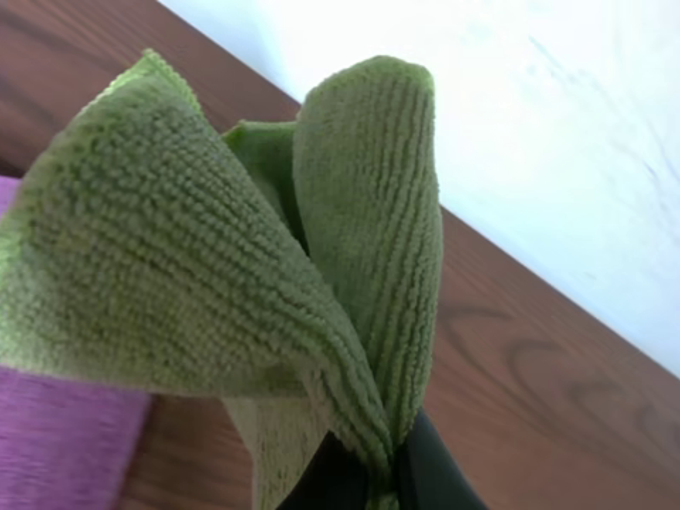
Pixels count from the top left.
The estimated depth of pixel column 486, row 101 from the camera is 36.5 centimetres.
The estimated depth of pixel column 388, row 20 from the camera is 33.4 centimetres.
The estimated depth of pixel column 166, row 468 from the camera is 25.2 centimetres.
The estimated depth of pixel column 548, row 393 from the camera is 44.6 centimetres.
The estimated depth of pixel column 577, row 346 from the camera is 49.6 centimetres.
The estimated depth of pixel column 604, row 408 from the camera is 49.1 centimetres.
